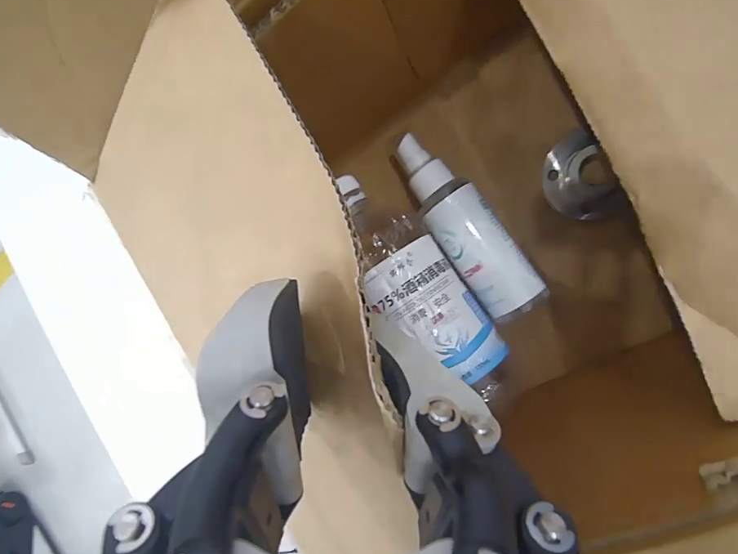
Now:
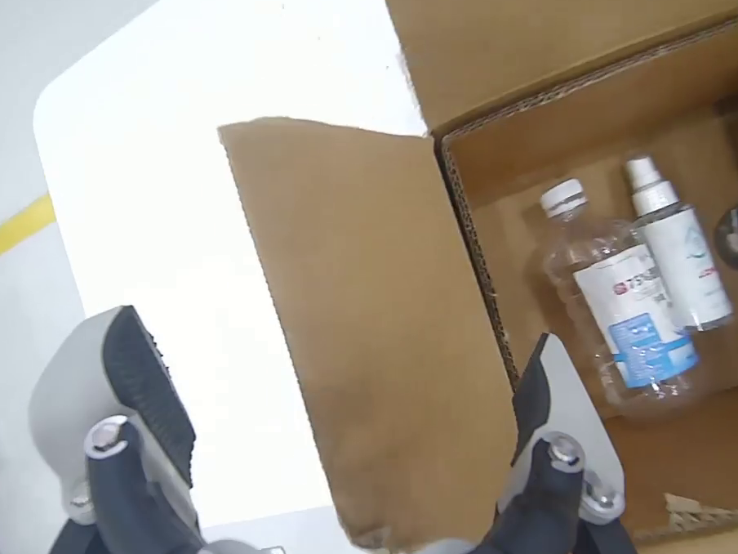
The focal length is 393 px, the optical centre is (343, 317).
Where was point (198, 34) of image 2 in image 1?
hidden
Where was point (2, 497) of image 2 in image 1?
[58, 501]
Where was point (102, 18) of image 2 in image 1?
hidden
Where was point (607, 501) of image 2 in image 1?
on the gripper
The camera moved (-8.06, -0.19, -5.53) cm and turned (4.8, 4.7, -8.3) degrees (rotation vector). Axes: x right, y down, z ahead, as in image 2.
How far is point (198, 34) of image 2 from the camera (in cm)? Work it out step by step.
In image 1: hidden, so can't triangulate
Depth by eye ≈ 40.5 cm
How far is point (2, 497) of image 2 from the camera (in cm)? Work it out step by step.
In image 1: (58, 501)
Lens distortion: too large to triangulate
Depth by eye ≈ 150.4 cm
